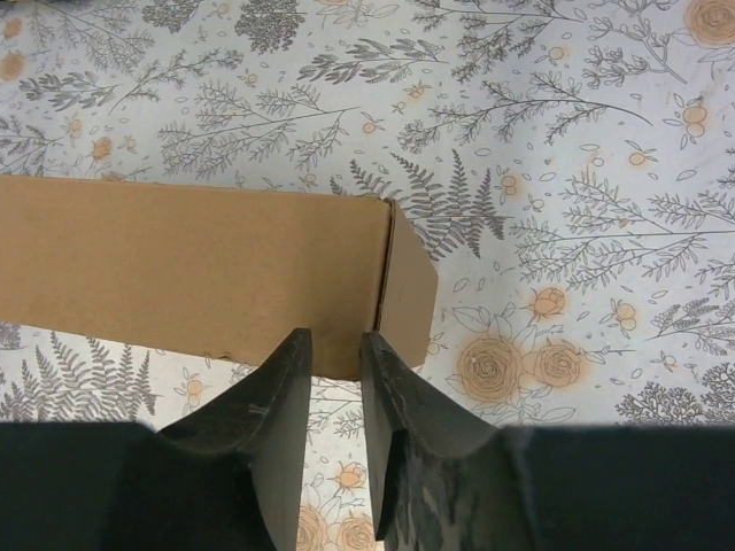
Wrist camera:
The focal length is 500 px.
> I'd like the distance from the camera to the spot at pixel (138, 222).
A. 34.7 centimetres
B. 17.7 centimetres
B.
> I'd like the distance from the camera to the spot at pixel (448, 118).
A. 54.5 centimetres
B. 35.2 centimetres
C. 84.5 centimetres
B.
> I'd like the distance from the camera to the spot at pixel (711, 47).
A. 32.3 centimetres
B. 69.5 centimetres
A.
